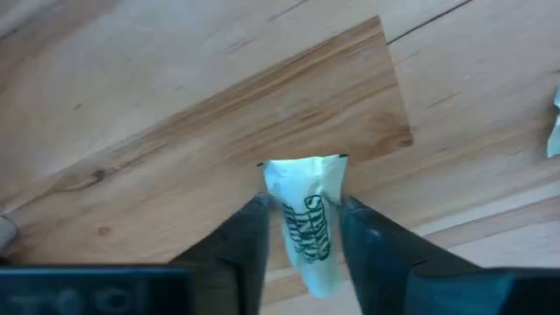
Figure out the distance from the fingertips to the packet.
~0.014 m

